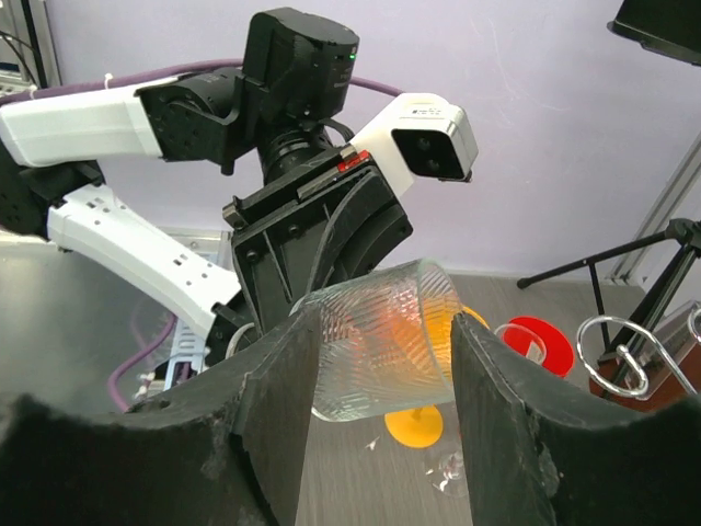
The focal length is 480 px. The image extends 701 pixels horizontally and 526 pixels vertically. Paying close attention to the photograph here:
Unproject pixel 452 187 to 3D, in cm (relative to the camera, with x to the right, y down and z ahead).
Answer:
(17.6, -12.8, 80.0)

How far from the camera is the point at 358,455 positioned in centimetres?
53.9

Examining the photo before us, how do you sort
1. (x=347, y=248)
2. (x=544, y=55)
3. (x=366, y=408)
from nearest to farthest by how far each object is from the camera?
(x=366, y=408), (x=347, y=248), (x=544, y=55)

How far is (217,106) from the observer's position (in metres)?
0.348

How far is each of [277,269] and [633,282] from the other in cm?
91.7

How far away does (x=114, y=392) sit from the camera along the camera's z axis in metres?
0.547

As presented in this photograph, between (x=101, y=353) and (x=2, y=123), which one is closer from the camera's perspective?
(x=2, y=123)

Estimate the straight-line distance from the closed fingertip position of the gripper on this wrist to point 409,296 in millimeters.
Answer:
15

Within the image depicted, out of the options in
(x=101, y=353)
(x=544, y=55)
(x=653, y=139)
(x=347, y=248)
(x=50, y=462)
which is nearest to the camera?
(x=50, y=462)

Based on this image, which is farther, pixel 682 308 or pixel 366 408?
pixel 682 308

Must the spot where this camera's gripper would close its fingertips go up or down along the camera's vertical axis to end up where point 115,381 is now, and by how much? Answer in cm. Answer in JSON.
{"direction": "down", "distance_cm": 11.7}

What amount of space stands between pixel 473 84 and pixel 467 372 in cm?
66.5

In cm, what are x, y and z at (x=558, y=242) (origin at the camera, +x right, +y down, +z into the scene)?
(41.0, -4.0, 90.1)

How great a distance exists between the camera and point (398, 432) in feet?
1.861

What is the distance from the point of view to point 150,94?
1.177 ft

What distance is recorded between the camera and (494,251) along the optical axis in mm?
896

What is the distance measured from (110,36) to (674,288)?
761 mm

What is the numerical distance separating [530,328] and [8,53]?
0.689 metres

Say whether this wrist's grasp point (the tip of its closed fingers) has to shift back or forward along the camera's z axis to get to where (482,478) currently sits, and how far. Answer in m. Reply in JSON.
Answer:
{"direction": "back", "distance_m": 0.054}

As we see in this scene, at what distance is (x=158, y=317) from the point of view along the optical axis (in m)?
0.650

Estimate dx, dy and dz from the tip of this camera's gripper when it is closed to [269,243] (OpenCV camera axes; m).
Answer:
(-0.056, -0.028, 0.130)

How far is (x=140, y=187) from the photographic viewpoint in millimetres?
751

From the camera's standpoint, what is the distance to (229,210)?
28.7cm

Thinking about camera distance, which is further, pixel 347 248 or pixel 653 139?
pixel 653 139

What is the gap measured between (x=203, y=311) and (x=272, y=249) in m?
0.231

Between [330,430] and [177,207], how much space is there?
44.1 cm

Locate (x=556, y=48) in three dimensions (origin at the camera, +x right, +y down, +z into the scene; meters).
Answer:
(0.303, -0.314, 0.668)
